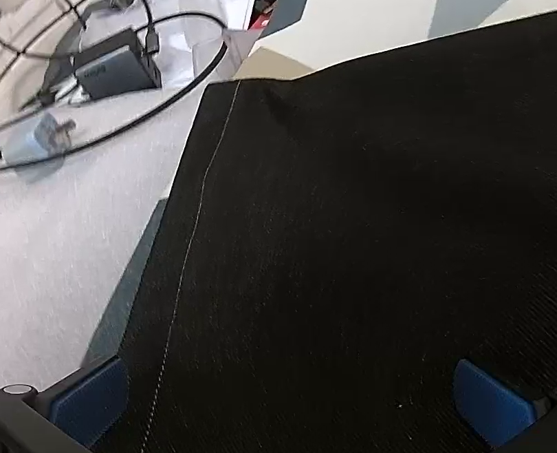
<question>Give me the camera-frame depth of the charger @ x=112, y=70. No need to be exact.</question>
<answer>About 0.38 m.</answer>
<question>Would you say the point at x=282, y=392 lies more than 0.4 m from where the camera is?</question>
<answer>Nope.</answer>
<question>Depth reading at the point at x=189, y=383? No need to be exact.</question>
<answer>About 0.17 m.</answer>
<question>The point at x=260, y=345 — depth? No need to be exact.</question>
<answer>About 0.17 m.</answer>
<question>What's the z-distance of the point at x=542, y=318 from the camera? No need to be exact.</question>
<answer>About 0.14 m.</answer>
